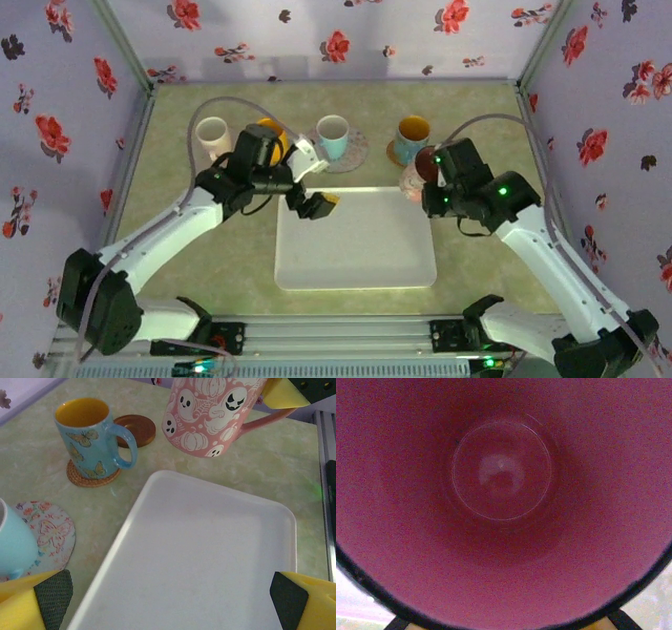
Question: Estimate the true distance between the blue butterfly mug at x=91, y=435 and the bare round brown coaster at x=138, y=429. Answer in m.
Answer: 0.187 metres

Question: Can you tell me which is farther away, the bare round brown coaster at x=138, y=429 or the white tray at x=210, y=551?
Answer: the bare round brown coaster

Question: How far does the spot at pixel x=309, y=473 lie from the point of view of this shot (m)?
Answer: 0.433 metres

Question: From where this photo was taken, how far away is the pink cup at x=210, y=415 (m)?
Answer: 0.192 metres

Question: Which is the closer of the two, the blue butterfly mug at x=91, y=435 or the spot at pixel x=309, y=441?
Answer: the blue butterfly mug at x=91, y=435

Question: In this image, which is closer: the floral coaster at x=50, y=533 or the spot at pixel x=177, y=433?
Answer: the spot at pixel x=177, y=433

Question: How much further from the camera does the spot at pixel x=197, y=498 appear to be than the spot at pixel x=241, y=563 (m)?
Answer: 0.066 metres

